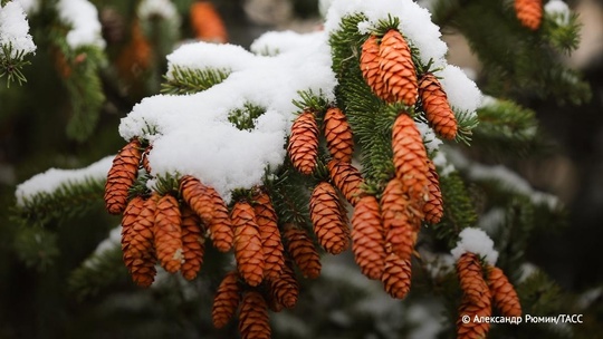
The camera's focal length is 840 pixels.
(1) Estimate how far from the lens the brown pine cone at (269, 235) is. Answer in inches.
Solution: 27.1 inches
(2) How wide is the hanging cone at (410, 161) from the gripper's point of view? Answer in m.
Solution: 0.025 metres
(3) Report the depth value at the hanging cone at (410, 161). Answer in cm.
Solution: 63.6 centimetres
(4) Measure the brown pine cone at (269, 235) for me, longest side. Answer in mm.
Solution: 72 millimetres
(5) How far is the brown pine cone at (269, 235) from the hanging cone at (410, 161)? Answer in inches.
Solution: 5.3 inches
